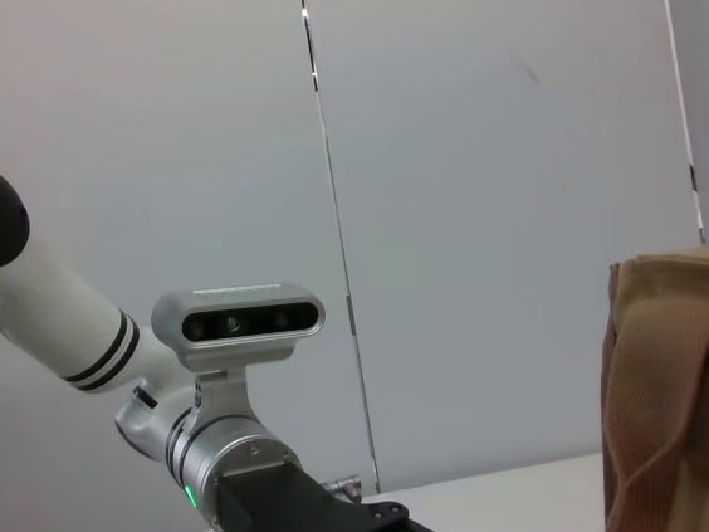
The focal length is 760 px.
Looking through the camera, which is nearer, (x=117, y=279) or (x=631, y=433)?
(x=631, y=433)

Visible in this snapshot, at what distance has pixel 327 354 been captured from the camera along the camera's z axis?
823mm

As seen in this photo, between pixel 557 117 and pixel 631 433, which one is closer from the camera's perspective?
pixel 631 433

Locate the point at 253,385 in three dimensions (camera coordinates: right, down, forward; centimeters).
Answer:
(-10.9, 12.9, 82.0)

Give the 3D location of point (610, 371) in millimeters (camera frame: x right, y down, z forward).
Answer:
(111, 46, 333)

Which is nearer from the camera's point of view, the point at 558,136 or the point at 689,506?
the point at 689,506

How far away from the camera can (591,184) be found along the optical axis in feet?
2.782

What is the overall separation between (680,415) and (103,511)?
0.659m

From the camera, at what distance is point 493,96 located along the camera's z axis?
32.92 inches

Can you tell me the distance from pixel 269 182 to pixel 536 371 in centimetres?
35.9

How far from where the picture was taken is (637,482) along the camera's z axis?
0.309 m

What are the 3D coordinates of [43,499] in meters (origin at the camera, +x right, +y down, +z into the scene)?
(-0.321, 0.241, 0.790)

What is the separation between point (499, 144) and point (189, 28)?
354mm

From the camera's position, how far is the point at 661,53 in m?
0.853

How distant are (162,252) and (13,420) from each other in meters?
0.229

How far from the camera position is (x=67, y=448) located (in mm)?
792

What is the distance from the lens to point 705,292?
0.994 feet

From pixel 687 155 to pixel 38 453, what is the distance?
2.516 ft

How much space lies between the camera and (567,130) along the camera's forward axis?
84.5 cm

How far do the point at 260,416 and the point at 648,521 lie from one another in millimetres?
559

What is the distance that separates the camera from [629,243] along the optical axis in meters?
0.852
